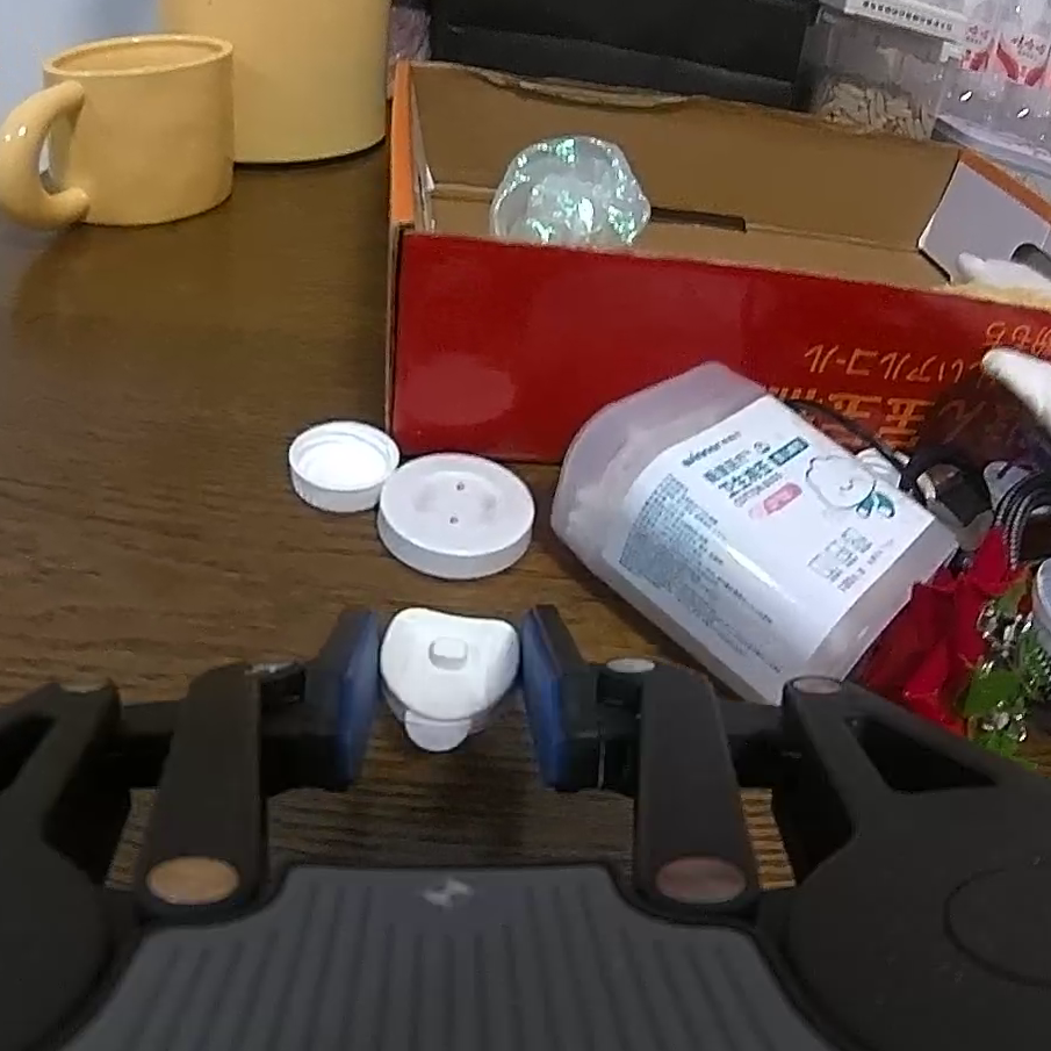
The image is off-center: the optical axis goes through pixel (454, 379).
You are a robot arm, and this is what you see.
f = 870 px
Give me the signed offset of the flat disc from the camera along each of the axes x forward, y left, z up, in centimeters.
21.4, -0.1, -2.6
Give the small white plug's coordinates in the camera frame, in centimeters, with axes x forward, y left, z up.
13.2, 0.1, -3.9
